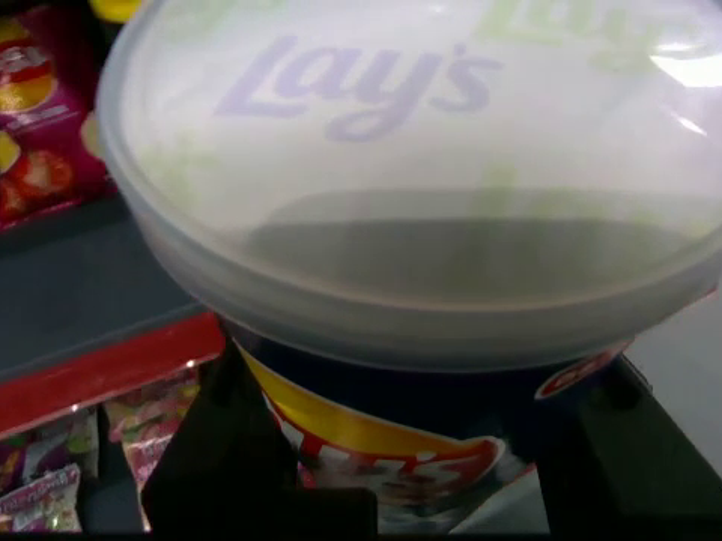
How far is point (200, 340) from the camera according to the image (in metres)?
0.38

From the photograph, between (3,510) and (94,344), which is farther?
(3,510)

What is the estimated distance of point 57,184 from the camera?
45.6cm

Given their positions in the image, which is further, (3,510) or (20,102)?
(3,510)

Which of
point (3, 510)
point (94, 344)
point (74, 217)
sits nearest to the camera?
point (94, 344)

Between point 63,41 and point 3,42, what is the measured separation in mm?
44

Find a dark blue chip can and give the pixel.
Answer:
(453, 226)

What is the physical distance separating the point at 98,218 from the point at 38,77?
0.13m

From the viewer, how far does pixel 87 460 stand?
0.71m

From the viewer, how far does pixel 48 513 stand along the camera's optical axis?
65.3 cm

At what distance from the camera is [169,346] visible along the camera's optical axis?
1.215 ft

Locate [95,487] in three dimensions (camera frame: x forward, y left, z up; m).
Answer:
(0.698, 0.380, -0.312)

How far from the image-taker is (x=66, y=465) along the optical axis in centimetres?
70.9

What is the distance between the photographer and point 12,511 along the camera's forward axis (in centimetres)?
65.5

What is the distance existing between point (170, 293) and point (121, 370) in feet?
0.22

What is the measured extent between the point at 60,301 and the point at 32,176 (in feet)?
0.43

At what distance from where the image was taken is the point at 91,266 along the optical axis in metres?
0.42

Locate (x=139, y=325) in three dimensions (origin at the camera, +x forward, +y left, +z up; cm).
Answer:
(37.0, 16.7, -4.2)
